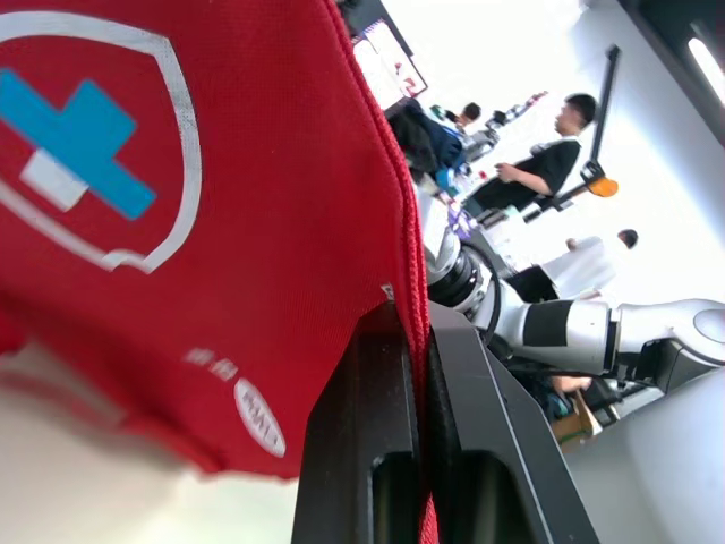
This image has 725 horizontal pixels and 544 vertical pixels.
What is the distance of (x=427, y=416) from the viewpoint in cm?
7.0

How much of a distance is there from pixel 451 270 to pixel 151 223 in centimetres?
25.8

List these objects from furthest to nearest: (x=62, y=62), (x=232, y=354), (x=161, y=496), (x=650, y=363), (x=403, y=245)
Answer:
(x=650, y=363) → (x=161, y=496) → (x=232, y=354) → (x=62, y=62) → (x=403, y=245)

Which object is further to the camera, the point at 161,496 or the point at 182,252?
the point at 161,496

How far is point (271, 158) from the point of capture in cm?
10.0

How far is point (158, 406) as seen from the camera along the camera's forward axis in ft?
0.692

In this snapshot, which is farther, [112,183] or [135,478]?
[135,478]

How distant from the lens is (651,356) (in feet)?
1.130

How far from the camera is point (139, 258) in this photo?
149mm

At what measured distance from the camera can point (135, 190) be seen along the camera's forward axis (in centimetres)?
13.1

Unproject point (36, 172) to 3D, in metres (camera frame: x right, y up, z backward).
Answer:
(-0.100, 0.031, -0.133)

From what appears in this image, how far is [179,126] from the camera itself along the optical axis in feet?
0.375

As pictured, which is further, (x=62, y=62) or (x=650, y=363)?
(x=650, y=363)

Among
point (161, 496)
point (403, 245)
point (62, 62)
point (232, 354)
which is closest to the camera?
point (403, 245)

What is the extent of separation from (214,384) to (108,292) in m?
0.054

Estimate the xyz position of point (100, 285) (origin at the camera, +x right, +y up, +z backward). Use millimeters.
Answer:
(-98, -4, -163)

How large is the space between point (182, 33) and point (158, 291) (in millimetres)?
93

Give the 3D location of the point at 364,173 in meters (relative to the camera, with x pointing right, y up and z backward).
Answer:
(0.000, 0.018, -0.080)

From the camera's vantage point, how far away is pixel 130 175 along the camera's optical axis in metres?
0.128

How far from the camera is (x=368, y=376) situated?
6.6 cm

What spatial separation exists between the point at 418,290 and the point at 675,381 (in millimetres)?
344

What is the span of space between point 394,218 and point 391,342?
0.022 metres
